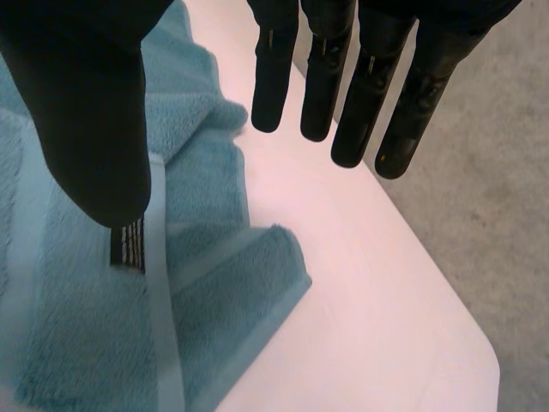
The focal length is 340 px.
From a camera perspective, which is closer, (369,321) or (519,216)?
(369,321)

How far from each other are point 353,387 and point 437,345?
0.727ft

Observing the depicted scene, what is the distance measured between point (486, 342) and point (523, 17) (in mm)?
540

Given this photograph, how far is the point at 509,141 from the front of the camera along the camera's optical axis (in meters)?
0.542

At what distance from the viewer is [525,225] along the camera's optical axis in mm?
551

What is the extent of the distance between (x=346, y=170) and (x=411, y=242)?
18.3cm

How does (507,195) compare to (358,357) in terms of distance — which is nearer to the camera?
(358,357)

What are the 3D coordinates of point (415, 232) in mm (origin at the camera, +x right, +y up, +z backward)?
(281, -56, -657)

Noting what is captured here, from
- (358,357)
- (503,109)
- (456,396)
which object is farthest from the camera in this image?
(503,109)

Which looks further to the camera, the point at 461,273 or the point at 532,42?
the point at 461,273

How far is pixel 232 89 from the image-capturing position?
20.68 inches

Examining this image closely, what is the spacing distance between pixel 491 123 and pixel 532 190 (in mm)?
126

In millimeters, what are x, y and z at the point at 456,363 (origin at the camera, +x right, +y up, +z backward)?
(278, -241, -503)

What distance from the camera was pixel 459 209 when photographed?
605mm

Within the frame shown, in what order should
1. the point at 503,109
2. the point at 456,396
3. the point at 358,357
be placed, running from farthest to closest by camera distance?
the point at 503,109 > the point at 456,396 > the point at 358,357

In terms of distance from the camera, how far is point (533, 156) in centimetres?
52.6

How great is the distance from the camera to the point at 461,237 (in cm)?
61.1

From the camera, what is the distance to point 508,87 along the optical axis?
52.8cm

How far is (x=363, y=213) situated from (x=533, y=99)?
1.014 ft

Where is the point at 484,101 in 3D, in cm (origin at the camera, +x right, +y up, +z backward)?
(35.0, 16.7, -55.0)

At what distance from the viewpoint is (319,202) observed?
51.4 cm

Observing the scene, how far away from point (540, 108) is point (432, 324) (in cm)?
36.8

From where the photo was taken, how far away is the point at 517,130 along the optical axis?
1.745 feet
